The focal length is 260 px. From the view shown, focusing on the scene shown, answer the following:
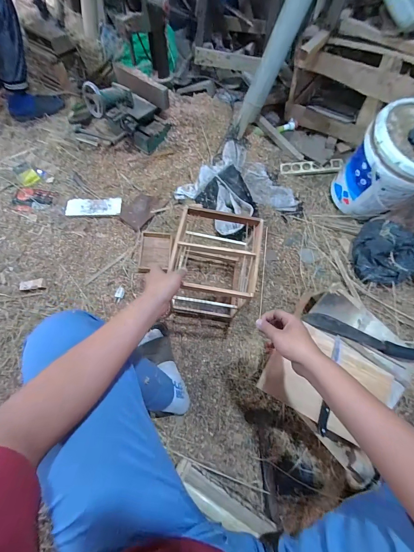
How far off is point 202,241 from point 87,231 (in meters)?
0.468

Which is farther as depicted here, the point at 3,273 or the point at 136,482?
the point at 3,273

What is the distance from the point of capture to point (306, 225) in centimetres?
106.0

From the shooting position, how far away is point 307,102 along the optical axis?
122.4 cm

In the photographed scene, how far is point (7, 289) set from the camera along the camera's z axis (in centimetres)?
93.8

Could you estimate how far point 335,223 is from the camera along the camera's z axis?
1.113m

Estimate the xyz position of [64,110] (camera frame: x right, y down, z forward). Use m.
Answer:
(-0.750, -0.872, 1.397)

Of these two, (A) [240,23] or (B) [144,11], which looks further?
(A) [240,23]

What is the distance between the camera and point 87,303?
91.6cm

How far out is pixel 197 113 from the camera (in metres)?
1.183

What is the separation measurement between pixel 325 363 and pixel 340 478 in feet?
1.506

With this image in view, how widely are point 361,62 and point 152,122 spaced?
818 millimetres

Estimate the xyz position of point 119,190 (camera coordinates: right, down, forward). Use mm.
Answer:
(-370, -366, 1126)

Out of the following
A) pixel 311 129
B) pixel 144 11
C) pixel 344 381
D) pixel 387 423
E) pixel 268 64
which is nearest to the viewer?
pixel 387 423

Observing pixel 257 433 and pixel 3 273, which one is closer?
pixel 257 433

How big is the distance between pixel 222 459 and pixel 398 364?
53.1 centimetres

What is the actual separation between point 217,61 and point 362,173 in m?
0.867

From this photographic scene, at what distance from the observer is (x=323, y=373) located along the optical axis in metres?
0.413

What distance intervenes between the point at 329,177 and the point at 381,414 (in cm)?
111.8

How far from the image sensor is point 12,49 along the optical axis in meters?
1.128

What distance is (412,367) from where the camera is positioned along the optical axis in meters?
0.711

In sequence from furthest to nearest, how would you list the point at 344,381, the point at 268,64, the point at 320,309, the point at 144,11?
1. the point at 268,64
2. the point at 144,11
3. the point at 320,309
4. the point at 344,381

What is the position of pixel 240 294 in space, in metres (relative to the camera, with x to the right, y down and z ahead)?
(0.081, 0.044, 0.644)
